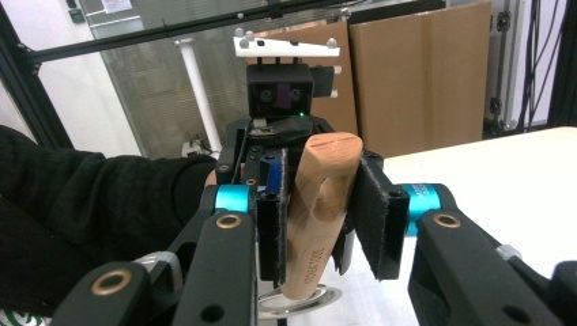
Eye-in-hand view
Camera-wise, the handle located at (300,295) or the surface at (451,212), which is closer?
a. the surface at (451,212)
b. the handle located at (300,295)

a

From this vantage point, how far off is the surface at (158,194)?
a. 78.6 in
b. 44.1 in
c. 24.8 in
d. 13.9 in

d

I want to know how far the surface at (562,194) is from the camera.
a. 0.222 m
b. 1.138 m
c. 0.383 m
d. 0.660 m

c

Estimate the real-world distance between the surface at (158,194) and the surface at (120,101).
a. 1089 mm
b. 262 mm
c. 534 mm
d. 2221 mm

d

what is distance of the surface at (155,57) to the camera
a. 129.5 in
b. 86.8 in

b

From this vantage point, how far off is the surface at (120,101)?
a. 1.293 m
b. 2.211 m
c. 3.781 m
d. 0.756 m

b

